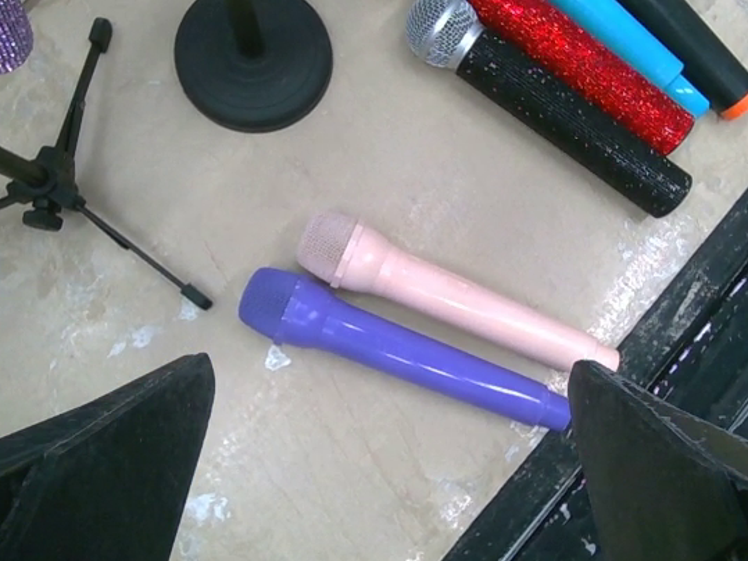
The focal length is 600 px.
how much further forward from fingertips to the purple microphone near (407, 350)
142 mm
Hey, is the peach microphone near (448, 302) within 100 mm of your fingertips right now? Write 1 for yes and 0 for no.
0
